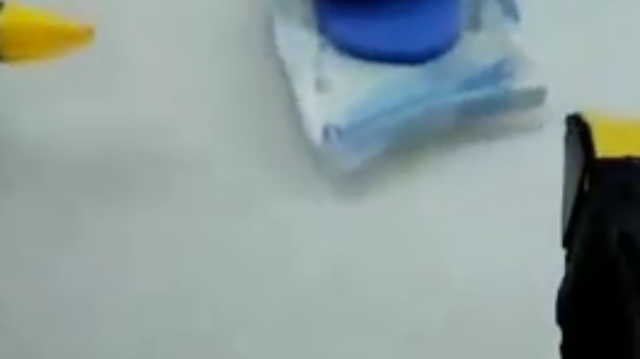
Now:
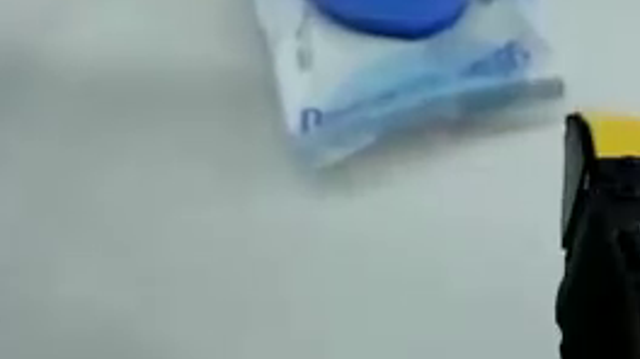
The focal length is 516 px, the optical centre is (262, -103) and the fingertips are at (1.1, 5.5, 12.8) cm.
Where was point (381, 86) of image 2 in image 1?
[389, 103]
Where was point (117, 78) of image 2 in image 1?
[147, 109]
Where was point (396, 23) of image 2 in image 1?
[399, 51]
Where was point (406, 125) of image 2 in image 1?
[411, 133]
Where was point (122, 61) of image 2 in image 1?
[151, 94]
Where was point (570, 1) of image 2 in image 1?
[553, 26]
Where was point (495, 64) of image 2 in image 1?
[486, 79]
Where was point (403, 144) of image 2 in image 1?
[408, 151]
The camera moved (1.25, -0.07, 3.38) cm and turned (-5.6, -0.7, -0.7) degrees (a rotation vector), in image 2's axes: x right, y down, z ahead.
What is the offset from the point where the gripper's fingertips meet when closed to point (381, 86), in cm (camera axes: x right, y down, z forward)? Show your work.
Match in image 1: (389, 103)
Lens distortion: too large to triangulate
Depth ~ 18.2 cm
Right of the camera ~ 4.5 cm
Down from the camera ~ 7.2 cm
Offset = (right, down, depth) - fingertips = (4.5, 7.2, 18.2) - (1.1, 5.5, 12.8) = (3.4, 1.7, 5.4) cm
Between the fingers? no
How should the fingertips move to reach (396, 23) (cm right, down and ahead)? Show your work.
Match in image 1: (399, 51)
Lens distortion: too large to triangulate
Depth ~ 20.5 cm
Right of the camera ~ 5.6 cm
Down from the camera ~ 5.2 cm
Offset = (right, down, depth) - fingertips = (5.6, 5.2, 20.5) - (1.1, 5.5, 12.8) = (4.5, -0.3, 7.7) cm
Between the fingers? no
